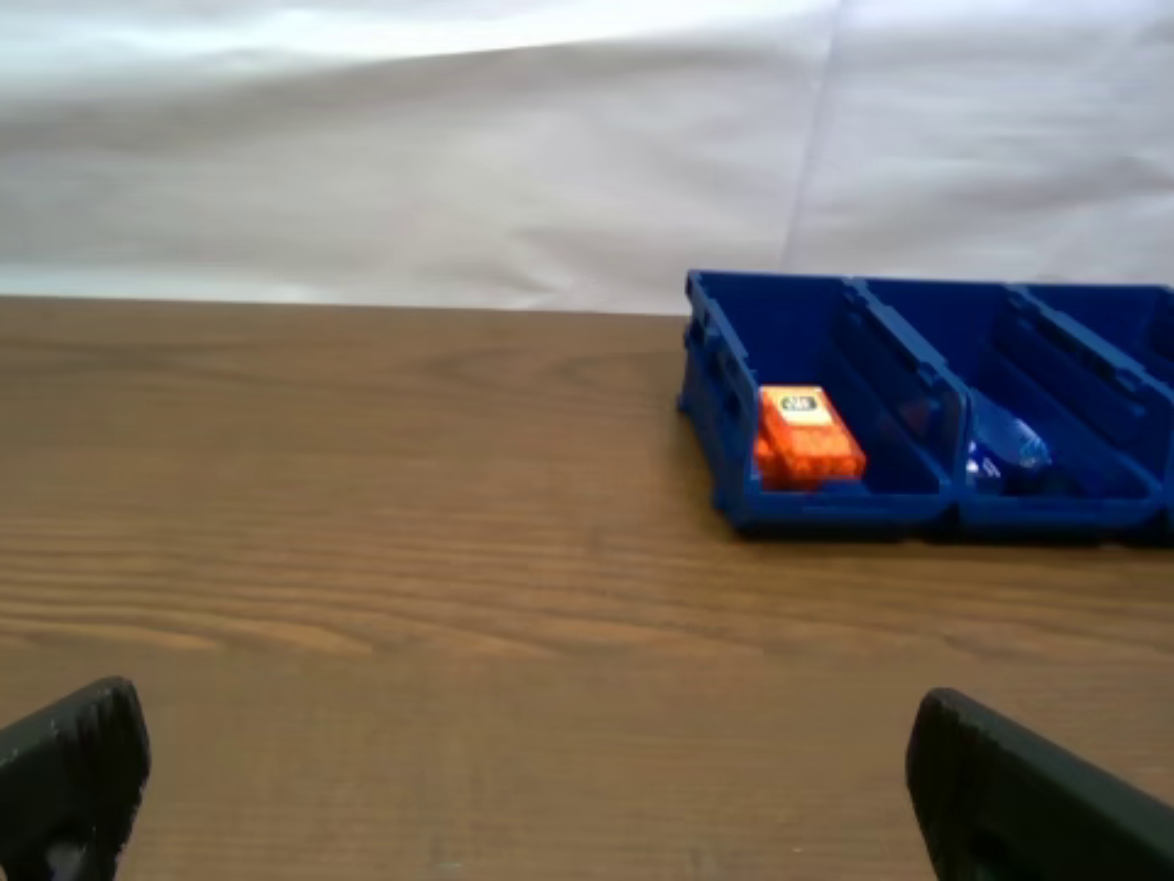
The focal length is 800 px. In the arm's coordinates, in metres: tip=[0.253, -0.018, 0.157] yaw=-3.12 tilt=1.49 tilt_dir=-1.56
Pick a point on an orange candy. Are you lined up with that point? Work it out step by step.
Orange candy: at (810, 436)
Going straight down, the gripper lands: below the image
Gap right in the image ~ 0.134 m
Gap up in the image ~ 0.274 m
Image right, in the arm's axes = (cos(yaw), sin(yaw)) = (cos(-3.12), sin(-3.12)) = (-1.000, -0.022)
Image up, in the arm's axes = (-sin(yaw), cos(yaw)) = (0.022, -1.000)
Move = gap right * image right + gap up * image up = 0.134 * (-1.000, -0.022) + 0.274 * (0.022, -1.000) = (-0.128, -0.277) m
Target = tip + move = (0.253, -0.018) + (-0.128, -0.277) = (0.125, -0.295) m
Distance to move = sqrt((-0.128)**2 + (-0.277)**2) = 0.305 m
Lined up (within 0.02 m)? 0.305 >= 0.02, so no
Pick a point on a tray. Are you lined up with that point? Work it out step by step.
Tray: at (823, 505)
Going straight down, the gripper lands: below the image
Gap right in the image ~ 0.134 m
Gap up in the image ~ 0.239 m
Image right, in the arm's axes = (cos(yaw), sin(yaw)) = (cos(-3.12), sin(-3.12)) = (-1.000, -0.022)
Image up, in the arm's axes = (-sin(yaw), cos(yaw)) = (0.022, -1.000)
Move = gap right * image right + gap up * image up = 0.134 * (-1.000, -0.022) + 0.239 * (0.022, -1.000) = (-0.129, -0.242) m
Target = tip + move = (0.253, -0.018) + (-0.129, -0.242) = (0.124, -0.260) m
Distance to move = sqrt((-0.129)**2 + (-0.242)**2) = 0.274 m
Lined up (within 0.02 m)? 0.274 >= 0.02, so no
